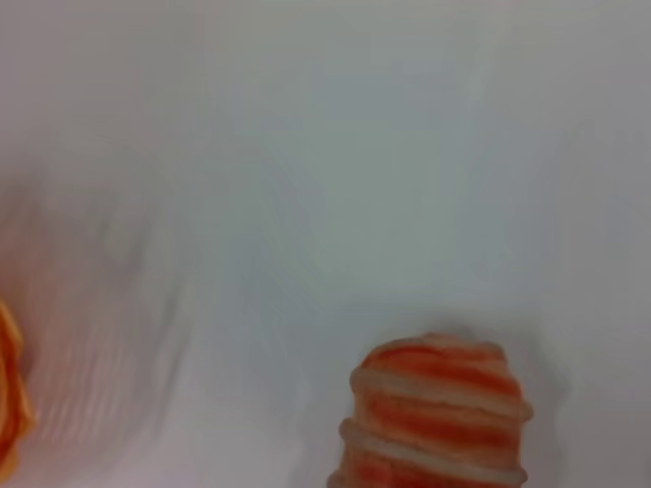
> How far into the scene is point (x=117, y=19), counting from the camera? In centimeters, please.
28.4 centimeters
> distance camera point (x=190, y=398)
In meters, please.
0.242 meters
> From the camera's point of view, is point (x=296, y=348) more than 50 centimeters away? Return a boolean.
false
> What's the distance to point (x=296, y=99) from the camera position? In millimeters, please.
266 millimeters
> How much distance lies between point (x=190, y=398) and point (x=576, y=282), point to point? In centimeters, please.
15.5 centimeters
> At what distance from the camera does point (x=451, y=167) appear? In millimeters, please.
251 millimeters
